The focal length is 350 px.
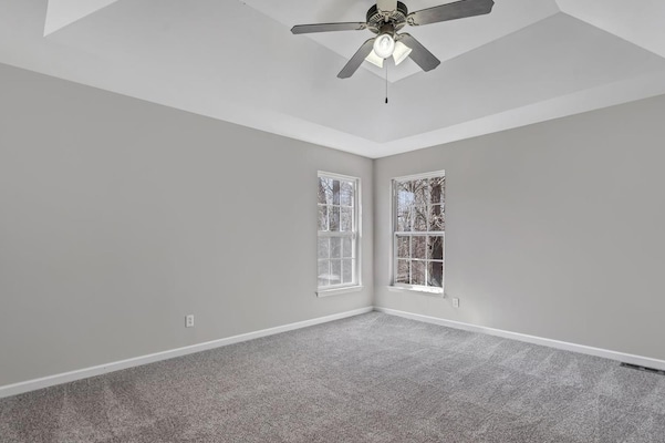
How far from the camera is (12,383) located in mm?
2511

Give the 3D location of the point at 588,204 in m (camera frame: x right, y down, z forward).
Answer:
(2.55, -0.17, 3.53)

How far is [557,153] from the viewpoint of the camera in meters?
3.73

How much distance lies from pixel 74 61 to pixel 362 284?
4192 millimetres

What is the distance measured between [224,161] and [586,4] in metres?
3.25

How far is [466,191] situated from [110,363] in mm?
4245

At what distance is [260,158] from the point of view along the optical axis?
4.09 meters

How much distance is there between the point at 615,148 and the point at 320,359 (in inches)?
136

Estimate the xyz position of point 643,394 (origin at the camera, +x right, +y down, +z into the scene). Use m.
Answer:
(2.31, 1.29, 2.60)

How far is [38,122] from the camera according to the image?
8.81 ft

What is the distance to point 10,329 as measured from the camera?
2529mm

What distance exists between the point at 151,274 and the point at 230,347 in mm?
1135

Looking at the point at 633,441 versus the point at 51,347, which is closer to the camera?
the point at 633,441

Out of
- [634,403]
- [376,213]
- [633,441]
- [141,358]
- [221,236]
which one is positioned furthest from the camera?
[376,213]

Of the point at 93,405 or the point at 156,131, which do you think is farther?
the point at 156,131

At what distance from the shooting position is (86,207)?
9.47 feet

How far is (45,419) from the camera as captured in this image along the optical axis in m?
2.17

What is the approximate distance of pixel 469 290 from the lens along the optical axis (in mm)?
4383

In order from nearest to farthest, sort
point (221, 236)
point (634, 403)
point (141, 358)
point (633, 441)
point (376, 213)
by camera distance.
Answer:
point (633, 441) → point (634, 403) → point (141, 358) → point (221, 236) → point (376, 213)

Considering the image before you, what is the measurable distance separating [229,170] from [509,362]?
342 cm

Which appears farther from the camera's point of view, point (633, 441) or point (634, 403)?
point (634, 403)

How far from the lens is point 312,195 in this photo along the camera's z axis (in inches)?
182

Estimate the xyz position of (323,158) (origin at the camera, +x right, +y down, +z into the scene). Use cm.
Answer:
(-12, -86, 478)
